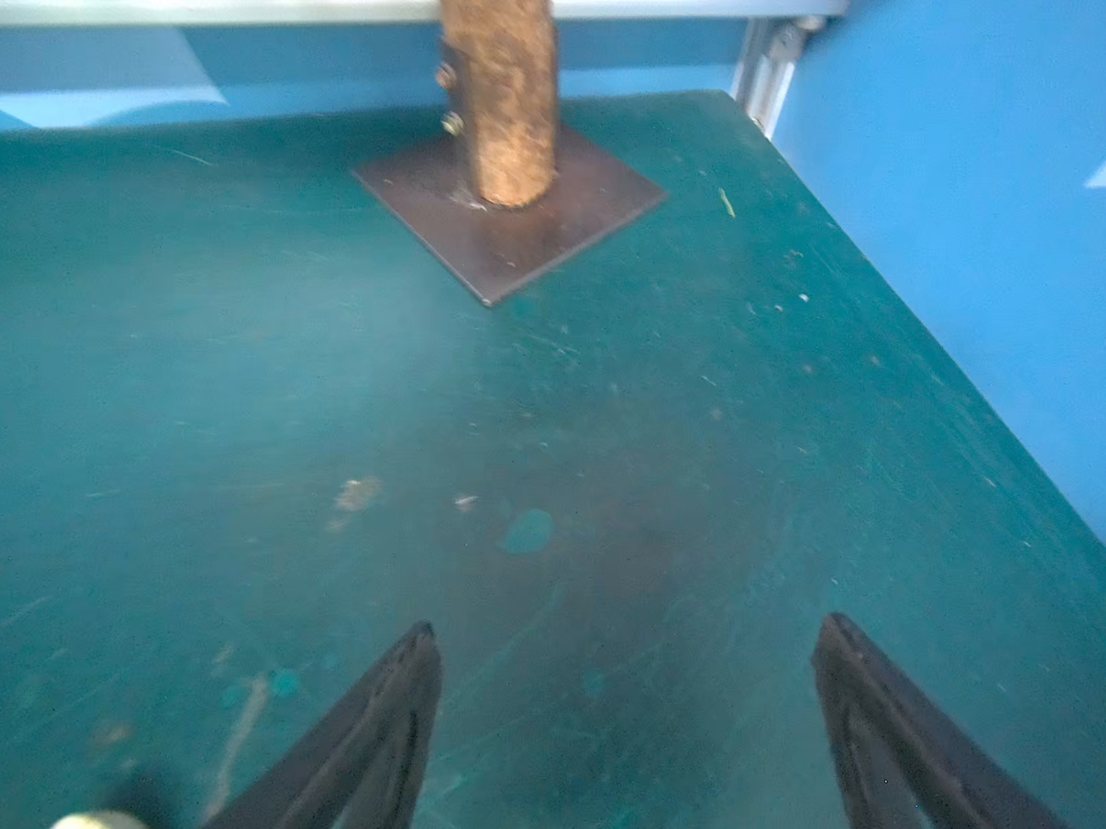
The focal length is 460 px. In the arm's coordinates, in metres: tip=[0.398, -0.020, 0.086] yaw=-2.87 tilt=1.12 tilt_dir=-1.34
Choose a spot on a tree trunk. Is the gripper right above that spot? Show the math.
Tree trunk: pixel (507, 108)
Spot straight below the gripper: (596, 702)
Gap right in the picture ≈ -0.063 m
Gap up in the picture ≈ 0.253 m
Picture right, in the arm's axes = (cos(yaw), sin(yaw)) = (cos(-2.87), sin(-2.87)) = (-0.963, -0.268)
Picture up, in the arm's axes = (-sin(yaw), cos(yaw)) = (0.268, -0.963)
Move = gap right × picture right + gap up × picture up = -0.063 × (-0.963, -0.268) + 0.253 × (0.268, -0.963) = (0.128, -0.227) m
Target = tip + move = (0.398, -0.020) + (0.128, -0.227) = (0.526, -0.247) m
Length of the move = √(0.128² + (-0.227)²) = 0.261 m
Lined up (within 0.02 m)? 0.261 ≥ 0.02, so no
